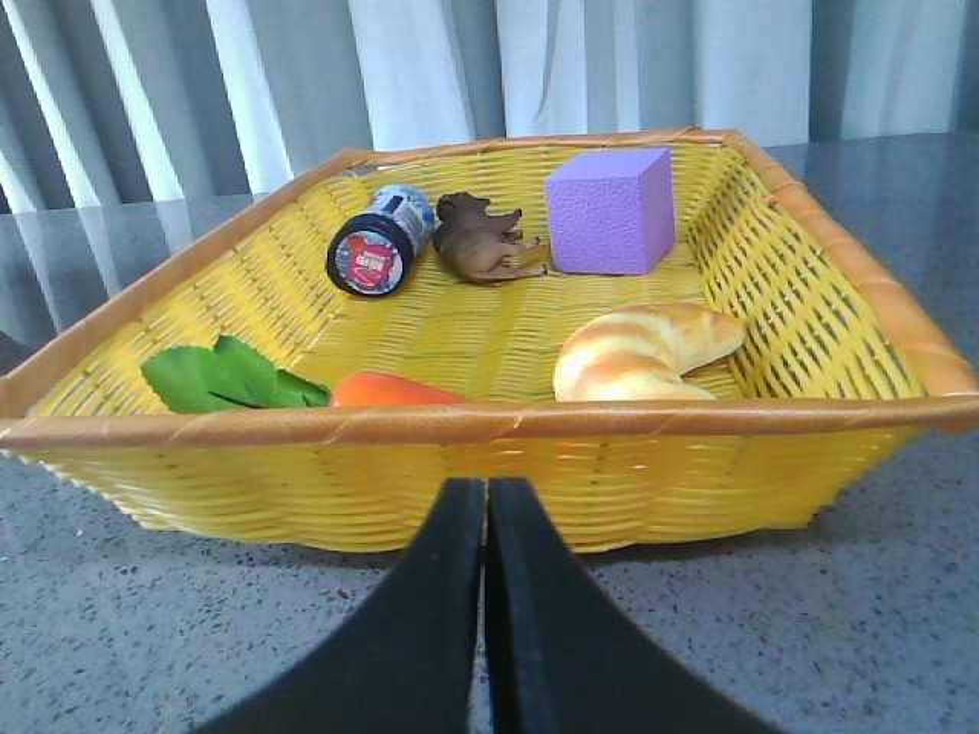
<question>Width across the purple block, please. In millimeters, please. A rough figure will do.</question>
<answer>77</answer>
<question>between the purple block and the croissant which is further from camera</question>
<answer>purple block</answer>
